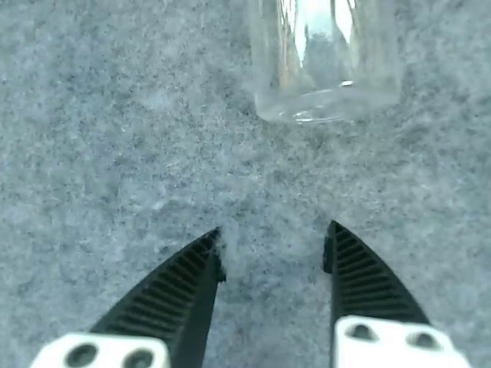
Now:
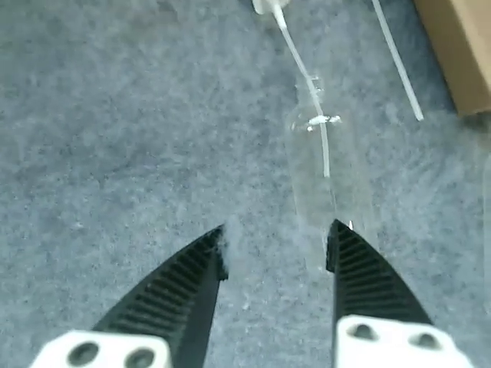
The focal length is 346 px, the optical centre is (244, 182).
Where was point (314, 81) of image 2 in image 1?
out of view
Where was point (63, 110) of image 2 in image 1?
out of view
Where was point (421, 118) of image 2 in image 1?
out of view
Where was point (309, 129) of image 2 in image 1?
out of view
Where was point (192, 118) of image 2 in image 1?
out of view
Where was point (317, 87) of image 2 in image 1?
out of view
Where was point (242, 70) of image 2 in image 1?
out of view
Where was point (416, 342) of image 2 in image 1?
on the gripper
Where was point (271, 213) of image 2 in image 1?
[218, 46]
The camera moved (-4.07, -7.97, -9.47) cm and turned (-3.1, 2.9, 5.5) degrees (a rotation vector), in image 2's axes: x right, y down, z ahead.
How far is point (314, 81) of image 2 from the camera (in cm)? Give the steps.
Match in image 1: out of view, so can't triangulate
Depth ≈ 21.1 cm
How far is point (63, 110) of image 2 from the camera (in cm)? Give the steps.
Match in image 1: out of view, so can't triangulate
Depth ≈ 24.2 cm
